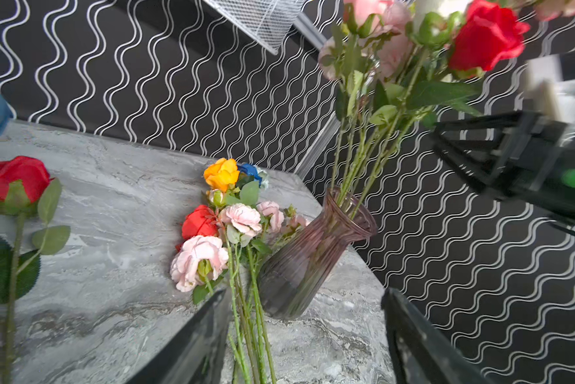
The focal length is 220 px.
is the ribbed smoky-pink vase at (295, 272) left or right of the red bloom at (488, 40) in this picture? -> Left
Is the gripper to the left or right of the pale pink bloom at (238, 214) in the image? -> Right
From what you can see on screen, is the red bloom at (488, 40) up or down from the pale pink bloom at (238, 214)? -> Up
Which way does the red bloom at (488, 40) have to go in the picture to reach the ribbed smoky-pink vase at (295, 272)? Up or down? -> Down
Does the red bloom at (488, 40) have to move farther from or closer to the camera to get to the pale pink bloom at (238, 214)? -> Farther
